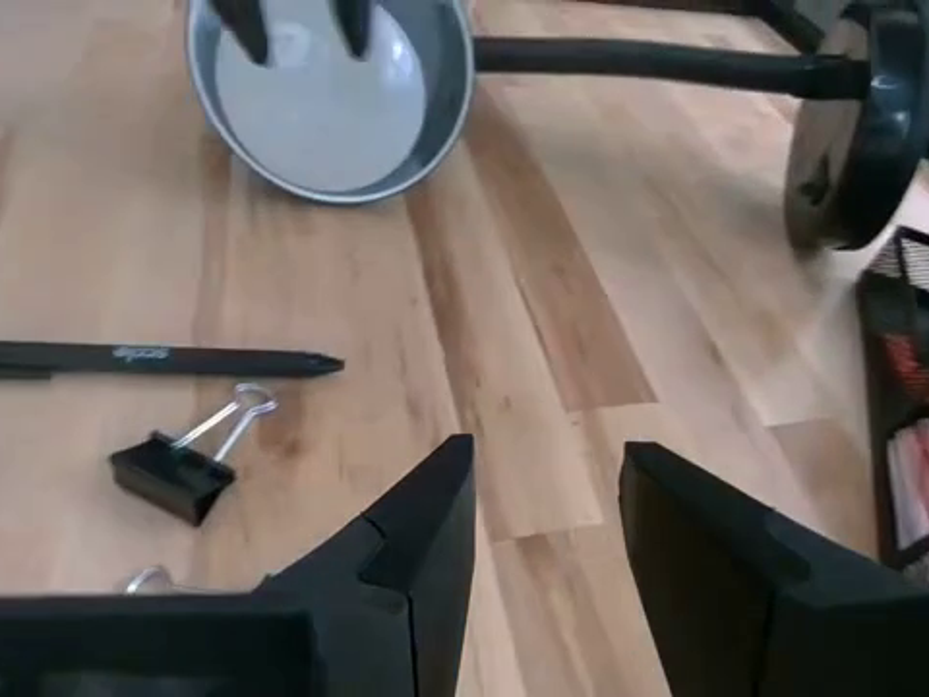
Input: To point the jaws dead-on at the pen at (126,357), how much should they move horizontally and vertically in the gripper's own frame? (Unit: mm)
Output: Left: 145 mm, down: 27 mm.
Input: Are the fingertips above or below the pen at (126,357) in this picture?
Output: Below.
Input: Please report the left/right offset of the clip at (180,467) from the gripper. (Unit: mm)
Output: Left: 112 mm.
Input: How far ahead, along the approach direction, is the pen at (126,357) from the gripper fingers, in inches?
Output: ~4.5 in.
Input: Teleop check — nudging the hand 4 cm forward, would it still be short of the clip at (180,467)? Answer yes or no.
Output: Yes.
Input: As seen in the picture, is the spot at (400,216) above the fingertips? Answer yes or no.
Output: Yes.
